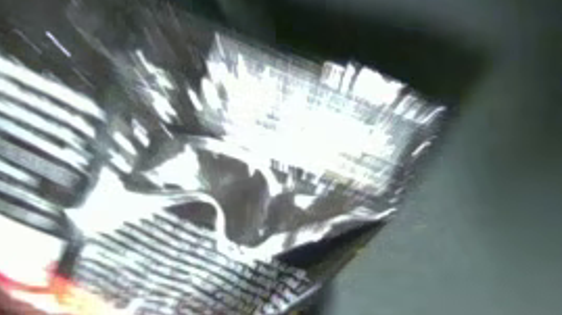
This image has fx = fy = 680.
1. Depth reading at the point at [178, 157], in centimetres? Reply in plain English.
The range from the camera to the point at [178, 157] is 14.2 cm.
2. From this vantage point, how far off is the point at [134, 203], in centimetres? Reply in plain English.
The camera sees the point at [134, 203] at a depth of 14.4 cm.
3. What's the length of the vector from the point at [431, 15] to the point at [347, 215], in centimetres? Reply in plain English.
The distance separating the point at [431, 15] and the point at [347, 215] is roughly 4.4 cm.
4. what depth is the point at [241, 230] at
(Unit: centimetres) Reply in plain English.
The camera's distance to the point at [241, 230] comes out to 14.2 cm.
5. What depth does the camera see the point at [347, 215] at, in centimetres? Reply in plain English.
Measured from the camera, the point at [347, 215] is 14.3 cm away.
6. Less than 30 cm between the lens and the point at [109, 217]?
yes
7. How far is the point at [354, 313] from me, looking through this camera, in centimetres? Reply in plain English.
The range from the camera to the point at [354, 313] is 15.0 cm.
